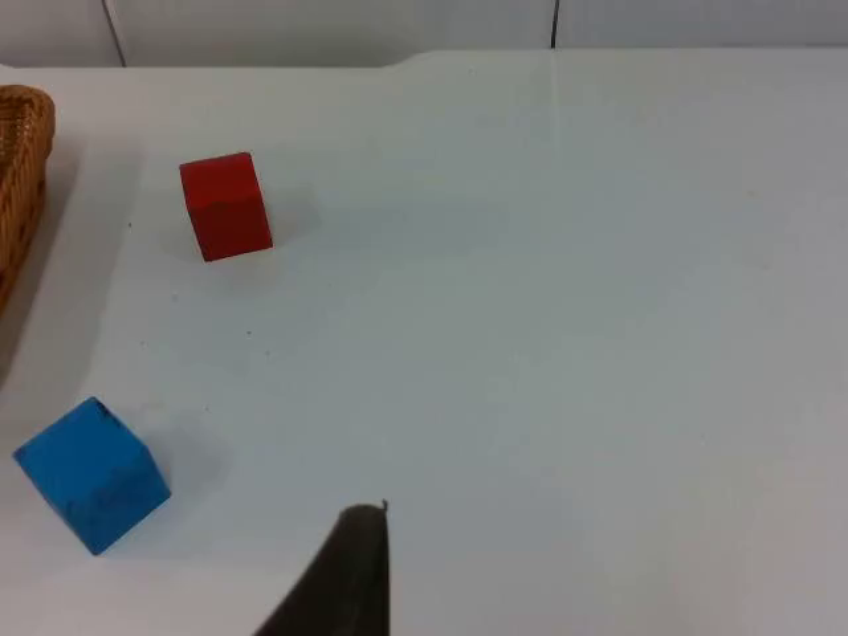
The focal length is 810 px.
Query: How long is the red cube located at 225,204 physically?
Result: 6.6 centimeters
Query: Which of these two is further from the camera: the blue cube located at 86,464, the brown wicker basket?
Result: the brown wicker basket
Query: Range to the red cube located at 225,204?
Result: 53.0 centimeters
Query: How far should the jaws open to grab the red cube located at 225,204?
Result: 4.7 centimeters
